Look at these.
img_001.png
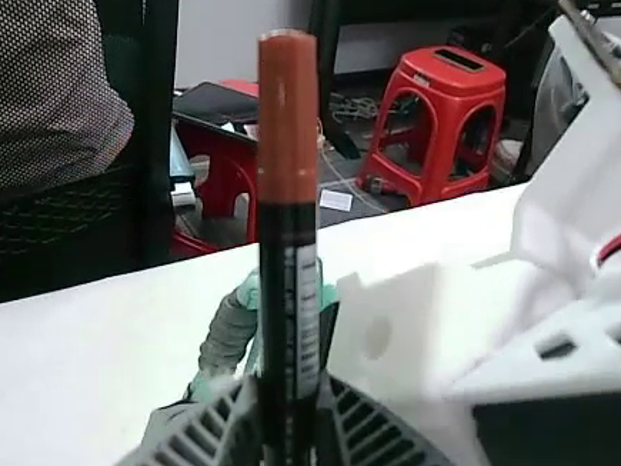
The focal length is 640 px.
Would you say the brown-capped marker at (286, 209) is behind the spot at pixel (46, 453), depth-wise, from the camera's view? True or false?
false
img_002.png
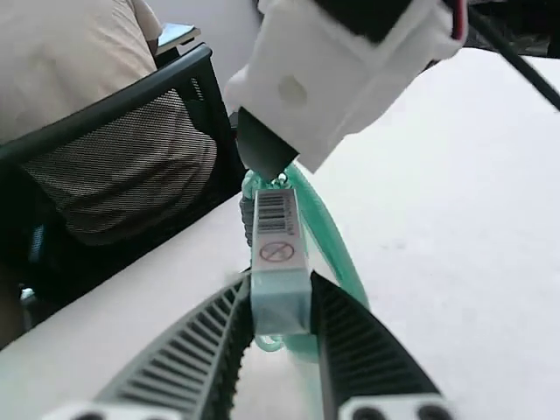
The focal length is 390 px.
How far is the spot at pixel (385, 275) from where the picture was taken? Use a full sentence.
The distance between the camera and the spot at pixel (385, 275) comes out to 35 cm.
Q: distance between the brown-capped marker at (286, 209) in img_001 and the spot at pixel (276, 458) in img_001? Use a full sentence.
Measured in 3D, the distance from the brown-capped marker at (286, 209) in img_001 to the spot at pixel (276, 458) in img_001 is 5 cm.
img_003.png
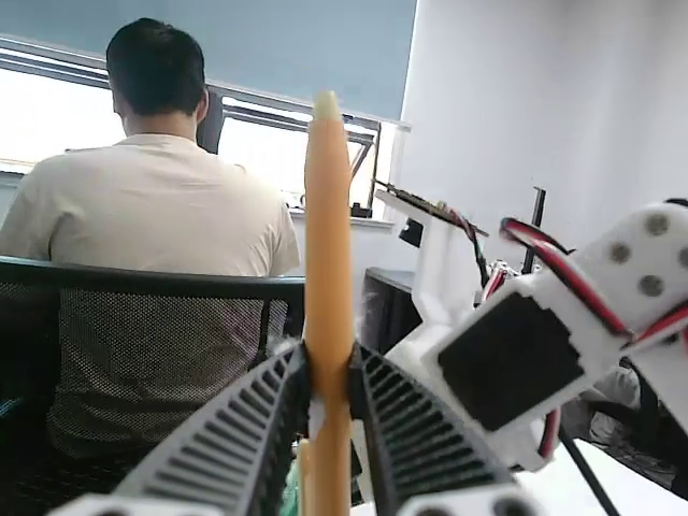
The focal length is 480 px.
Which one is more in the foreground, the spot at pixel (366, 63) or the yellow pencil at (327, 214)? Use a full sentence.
In the comparison between the spot at pixel (366, 63) and the yellow pencil at (327, 214), the closer to the camera is the yellow pencil at (327, 214).
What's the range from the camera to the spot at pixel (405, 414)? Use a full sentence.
From where the picture was taken, the spot at pixel (405, 414) is about 10 cm away.
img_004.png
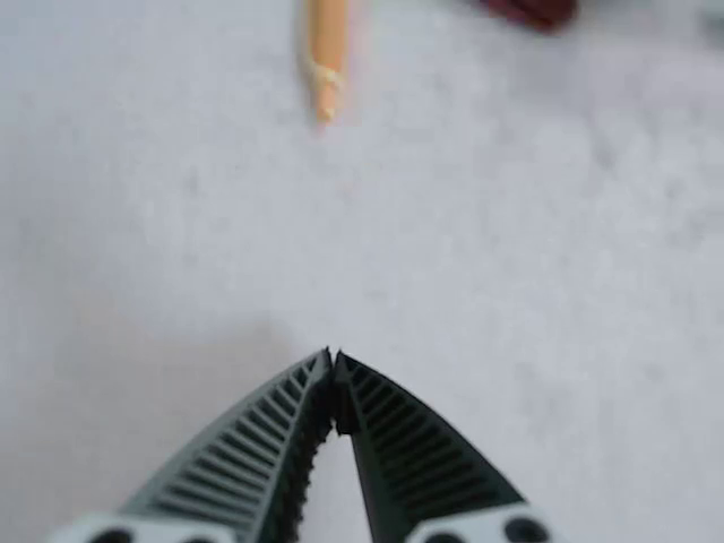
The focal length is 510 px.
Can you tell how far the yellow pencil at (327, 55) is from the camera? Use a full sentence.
The camera is separated from the yellow pencil at (327, 55) by 19 cm.
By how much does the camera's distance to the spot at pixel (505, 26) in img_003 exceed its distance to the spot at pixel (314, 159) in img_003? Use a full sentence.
The difference in camera distance, the spot at pixel (505, 26) in img_003 minus the spot at pixel (314, 159) in img_003, is 246 cm.
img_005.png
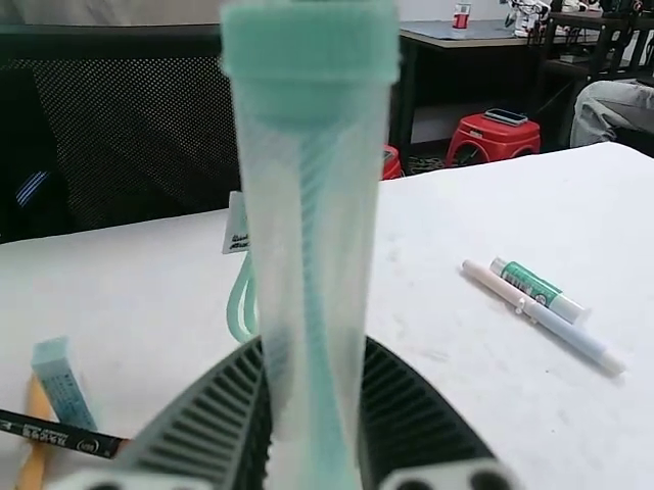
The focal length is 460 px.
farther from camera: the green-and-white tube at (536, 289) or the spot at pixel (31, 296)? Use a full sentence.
Ranking the green-and-white tube at (536, 289) and the spot at pixel (31, 296) by depth, the farther comes out as the spot at pixel (31, 296).
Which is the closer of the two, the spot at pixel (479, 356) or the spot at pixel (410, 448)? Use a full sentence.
Between the spot at pixel (479, 356) and the spot at pixel (410, 448), the one more in the foreground is the spot at pixel (410, 448).
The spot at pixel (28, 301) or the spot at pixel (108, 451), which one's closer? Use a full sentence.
For the spot at pixel (108, 451) versus the spot at pixel (28, 301), closer to the camera is the spot at pixel (108, 451).
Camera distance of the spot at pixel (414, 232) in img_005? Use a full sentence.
The estimated depth of the spot at pixel (414, 232) in img_005 from the camera is 43 cm.
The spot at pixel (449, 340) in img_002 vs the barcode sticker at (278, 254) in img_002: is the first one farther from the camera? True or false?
true
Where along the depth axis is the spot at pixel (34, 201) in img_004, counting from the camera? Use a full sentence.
Along the camera's viewing axis, the spot at pixel (34, 201) in img_004 is 19 cm out.
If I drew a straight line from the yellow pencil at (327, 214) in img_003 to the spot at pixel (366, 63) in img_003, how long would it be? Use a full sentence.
The yellow pencil at (327, 214) in img_003 and the spot at pixel (366, 63) in img_003 are 224 cm apart.
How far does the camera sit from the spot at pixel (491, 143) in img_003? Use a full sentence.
The distance from the camera to the spot at pixel (491, 143) in img_003 is 268 cm.
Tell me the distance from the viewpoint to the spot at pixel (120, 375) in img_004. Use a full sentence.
The distance between the lens and the spot at pixel (120, 375) in img_004 is 17 cm.
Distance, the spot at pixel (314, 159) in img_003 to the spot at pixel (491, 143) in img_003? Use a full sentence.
Between the spot at pixel (314, 159) in img_003 and the spot at pixel (491, 143) in img_003, the distance is 275 cm.
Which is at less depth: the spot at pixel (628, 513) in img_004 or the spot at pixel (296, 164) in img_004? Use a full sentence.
Between the spot at pixel (628, 513) in img_004 and the spot at pixel (296, 164) in img_004, the one closer to the camera is the spot at pixel (628, 513) in img_004.
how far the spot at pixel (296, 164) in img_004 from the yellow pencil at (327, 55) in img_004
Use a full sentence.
The spot at pixel (296, 164) in img_004 and the yellow pencil at (327, 55) in img_004 are 4 cm apart.
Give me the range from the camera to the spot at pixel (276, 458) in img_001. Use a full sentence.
The spot at pixel (276, 458) in img_001 sits 13 cm from the camera.
